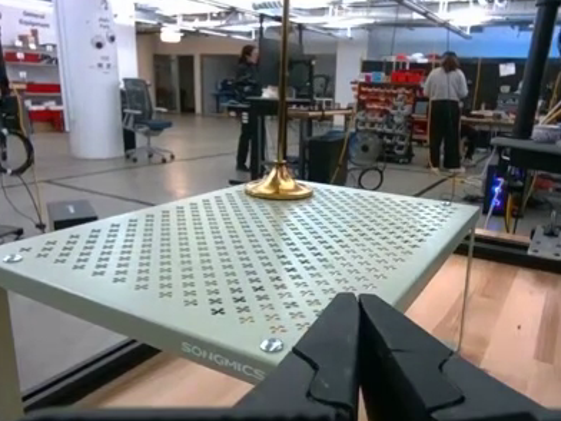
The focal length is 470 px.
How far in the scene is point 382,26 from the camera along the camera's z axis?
439.6 cm

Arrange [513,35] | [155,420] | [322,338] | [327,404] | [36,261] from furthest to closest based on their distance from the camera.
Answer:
[513,35] > [36,261] > [322,338] > [327,404] > [155,420]

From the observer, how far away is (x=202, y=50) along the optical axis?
190.22 inches

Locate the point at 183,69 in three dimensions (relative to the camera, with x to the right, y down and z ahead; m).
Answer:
(-0.982, -1.446, 4.920)

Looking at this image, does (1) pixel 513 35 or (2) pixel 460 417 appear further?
(1) pixel 513 35

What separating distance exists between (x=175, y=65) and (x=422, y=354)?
17.013 feet

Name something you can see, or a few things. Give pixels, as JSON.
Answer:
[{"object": "stand", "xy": [241, 257]}]

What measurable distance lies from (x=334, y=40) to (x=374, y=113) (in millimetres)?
909

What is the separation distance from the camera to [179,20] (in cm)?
475.4

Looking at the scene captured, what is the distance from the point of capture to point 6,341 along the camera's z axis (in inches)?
13.27

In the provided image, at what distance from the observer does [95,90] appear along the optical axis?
432.1cm

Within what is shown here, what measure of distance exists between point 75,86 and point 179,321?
179.50 inches

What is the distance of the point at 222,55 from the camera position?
483.7cm

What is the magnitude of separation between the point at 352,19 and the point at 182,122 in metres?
2.028

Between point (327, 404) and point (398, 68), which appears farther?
point (398, 68)

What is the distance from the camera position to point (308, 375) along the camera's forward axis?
0.215 ft

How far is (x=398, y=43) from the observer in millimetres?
4414

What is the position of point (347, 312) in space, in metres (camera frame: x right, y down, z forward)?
(0.013, 0.020, 0.091)
